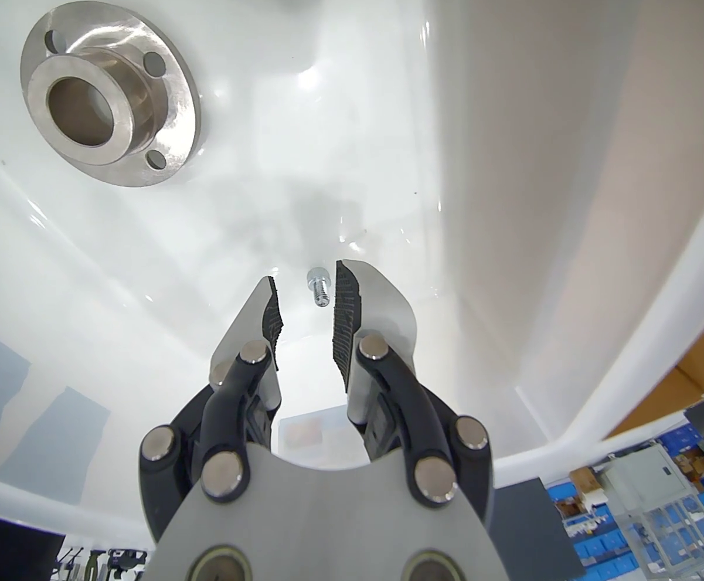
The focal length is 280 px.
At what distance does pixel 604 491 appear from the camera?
4.25 meters

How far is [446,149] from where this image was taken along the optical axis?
0.12 m

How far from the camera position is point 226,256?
0.448ft

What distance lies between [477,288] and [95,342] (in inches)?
8.81

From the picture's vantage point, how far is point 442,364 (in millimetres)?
155

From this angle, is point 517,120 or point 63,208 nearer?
point 517,120

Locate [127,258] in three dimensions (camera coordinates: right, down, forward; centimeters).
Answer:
(-11.0, -1.5, 12.8)

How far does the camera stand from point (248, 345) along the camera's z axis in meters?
0.09

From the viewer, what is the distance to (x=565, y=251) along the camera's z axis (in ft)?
0.24

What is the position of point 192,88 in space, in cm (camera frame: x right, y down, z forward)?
(-5.4, -6.8, 8.7)

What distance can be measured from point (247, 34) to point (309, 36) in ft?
0.07

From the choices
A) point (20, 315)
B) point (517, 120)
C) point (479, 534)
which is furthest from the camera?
point (20, 315)

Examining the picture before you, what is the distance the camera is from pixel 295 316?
172 millimetres

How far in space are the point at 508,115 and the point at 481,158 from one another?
0.02m

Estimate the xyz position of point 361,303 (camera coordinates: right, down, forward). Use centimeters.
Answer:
(0.2, 0.5, 10.2)

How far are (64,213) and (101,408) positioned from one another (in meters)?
0.18

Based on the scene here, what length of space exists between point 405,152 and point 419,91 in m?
0.02

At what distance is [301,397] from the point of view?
159 millimetres

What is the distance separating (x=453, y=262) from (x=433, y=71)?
0.09 meters

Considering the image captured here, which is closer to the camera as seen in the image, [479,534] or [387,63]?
[479,534]

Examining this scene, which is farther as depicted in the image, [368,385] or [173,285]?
[173,285]

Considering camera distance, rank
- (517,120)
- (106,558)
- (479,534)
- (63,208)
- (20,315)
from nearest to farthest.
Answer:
(479,534)
(517,120)
(63,208)
(20,315)
(106,558)

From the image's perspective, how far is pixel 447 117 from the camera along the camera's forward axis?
10.6cm
